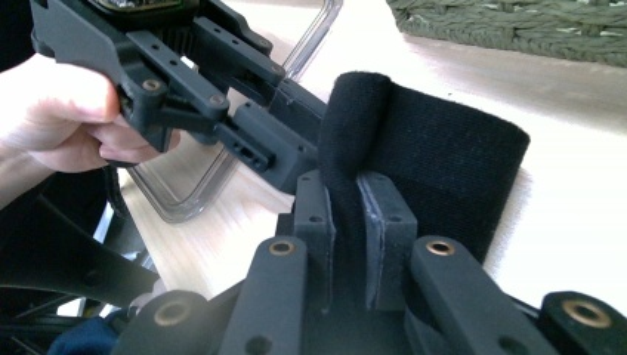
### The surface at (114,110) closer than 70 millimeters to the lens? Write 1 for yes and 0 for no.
0

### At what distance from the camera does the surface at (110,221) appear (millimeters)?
The distance between the lens and the surface at (110,221) is 1410 millimeters.

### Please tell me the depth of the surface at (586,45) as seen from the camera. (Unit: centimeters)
The distance between the lens and the surface at (586,45) is 11.3 centimeters.

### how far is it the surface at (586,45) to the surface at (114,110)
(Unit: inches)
distance from the surface at (586,45) to the surface at (114,110) is roughly 7.1 inches

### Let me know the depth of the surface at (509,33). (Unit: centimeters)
From where the picture was taken, the surface at (509,33) is about 13.0 centimeters away.

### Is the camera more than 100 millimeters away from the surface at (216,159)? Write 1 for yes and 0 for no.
1

